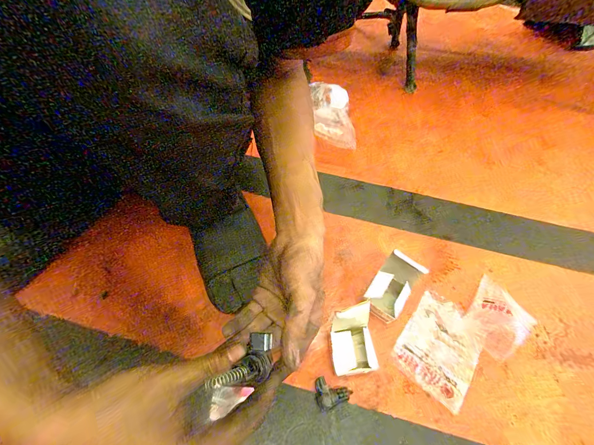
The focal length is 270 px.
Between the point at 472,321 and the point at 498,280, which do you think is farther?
the point at 498,280

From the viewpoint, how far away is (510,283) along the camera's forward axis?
0.482 metres

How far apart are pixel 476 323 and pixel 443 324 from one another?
49mm

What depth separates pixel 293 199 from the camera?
299 millimetres

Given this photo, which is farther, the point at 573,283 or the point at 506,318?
the point at 573,283

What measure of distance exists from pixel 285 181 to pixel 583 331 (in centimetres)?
52.5

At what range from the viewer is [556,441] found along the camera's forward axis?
356 mm

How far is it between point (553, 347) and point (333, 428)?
1.163 ft

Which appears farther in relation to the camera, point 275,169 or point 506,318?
point 506,318

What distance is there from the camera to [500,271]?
1.628 feet

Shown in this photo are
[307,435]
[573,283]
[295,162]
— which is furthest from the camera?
[573,283]

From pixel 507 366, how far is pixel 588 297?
0.216 m

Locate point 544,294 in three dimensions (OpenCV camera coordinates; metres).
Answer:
(0.423, 0.122, 0.469)

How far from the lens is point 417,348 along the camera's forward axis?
1.345 feet

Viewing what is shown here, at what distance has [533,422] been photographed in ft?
1.203

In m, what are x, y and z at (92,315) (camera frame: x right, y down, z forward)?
(-0.254, 0.116, 0.342)

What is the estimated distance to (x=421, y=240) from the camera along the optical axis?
513mm

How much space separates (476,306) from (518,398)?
0.125 m

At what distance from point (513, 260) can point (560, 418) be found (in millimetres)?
240

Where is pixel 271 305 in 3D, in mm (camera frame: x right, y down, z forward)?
(-26, 84, 280)

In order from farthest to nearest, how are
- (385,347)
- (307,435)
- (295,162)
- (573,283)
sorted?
(573,283)
(385,347)
(307,435)
(295,162)

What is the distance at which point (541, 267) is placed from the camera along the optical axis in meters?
0.496

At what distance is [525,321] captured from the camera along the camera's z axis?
1.385ft
